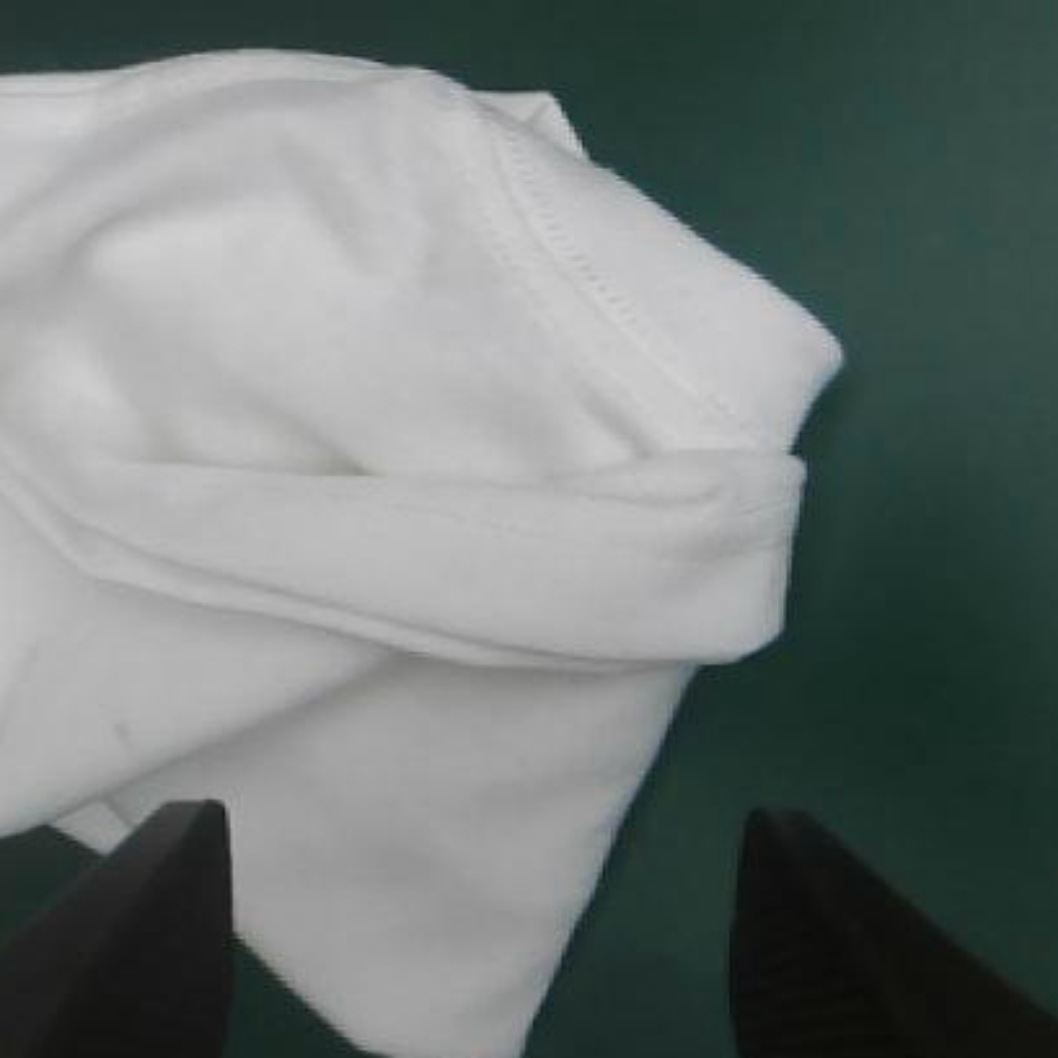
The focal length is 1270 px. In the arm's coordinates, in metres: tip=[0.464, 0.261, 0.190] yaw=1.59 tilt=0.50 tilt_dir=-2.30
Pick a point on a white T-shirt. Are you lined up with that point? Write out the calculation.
White T-shirt: pixel (161, 518)
Spot straight below the gripper: (689, 741)
Offset right in the picture ≈ -0.077 m
Offset up in the picture ≈ 0.035 m
Picture right, in the arm's axes = (cos(yaw), sin(yaw)) = (cos(1.59), sin(1.59)) = (-0.019, 1.000)
Picture up, in the arm's axes = (-sin(yaw), cos(yaw)) = (-1.000, -0.019)
Move = offset right · picture right + offset up · picture up = -0.077 · (-0.019, 1.000) + 0.035 · (-1.000, -0.019) = (-0.034, -0.078) m
Goal = tip + move = (0.464, 0.261) + (-0.034, -0.078) = (0.430, 0.183) m
Distance to move = √((-0.034)² + (-0.078)²) = 0.085 m
Lined up (within 0.02 m)? 0.085 ≥ 0.02, so no
